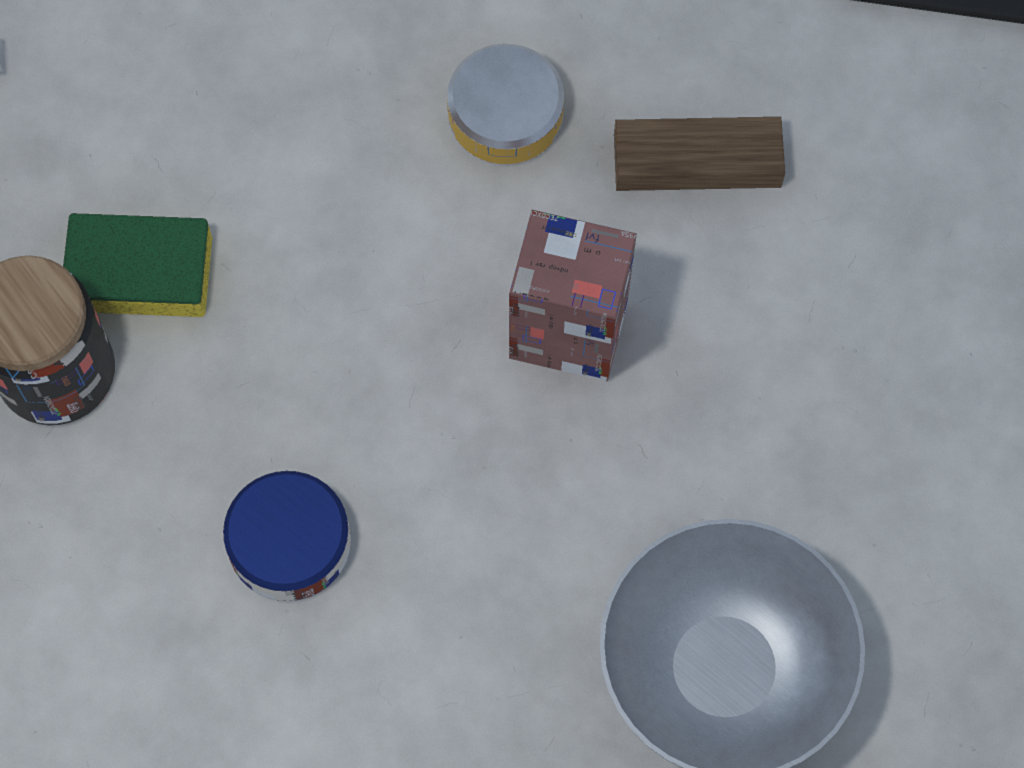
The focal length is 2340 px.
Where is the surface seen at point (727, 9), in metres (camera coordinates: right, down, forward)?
(0.162, -0.282, 1.758)

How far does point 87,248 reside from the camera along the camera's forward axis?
1.66 m

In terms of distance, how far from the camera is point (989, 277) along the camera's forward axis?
1685 millimetres

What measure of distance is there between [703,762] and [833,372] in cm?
30.4

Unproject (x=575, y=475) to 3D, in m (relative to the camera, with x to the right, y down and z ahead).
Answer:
(0.044, 0.064, 1.634)

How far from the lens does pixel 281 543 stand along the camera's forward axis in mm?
1580

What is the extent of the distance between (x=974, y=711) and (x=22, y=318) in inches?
27.13

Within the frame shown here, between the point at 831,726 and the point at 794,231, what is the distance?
0.38 metres

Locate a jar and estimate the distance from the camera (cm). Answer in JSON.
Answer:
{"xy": [50, 343], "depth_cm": 153.6}

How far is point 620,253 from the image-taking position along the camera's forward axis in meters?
1.55

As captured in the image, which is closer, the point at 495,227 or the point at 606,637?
the point at 606,637

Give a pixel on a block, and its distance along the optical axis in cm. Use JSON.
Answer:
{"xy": [699, 153], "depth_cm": 168.8}

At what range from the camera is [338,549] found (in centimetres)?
158.0

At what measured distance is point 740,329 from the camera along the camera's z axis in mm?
1671

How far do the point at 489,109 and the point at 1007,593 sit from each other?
0.50m

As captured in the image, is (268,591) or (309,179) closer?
(268,591)

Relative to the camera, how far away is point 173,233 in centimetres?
166.0

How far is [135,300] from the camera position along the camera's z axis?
1645mm
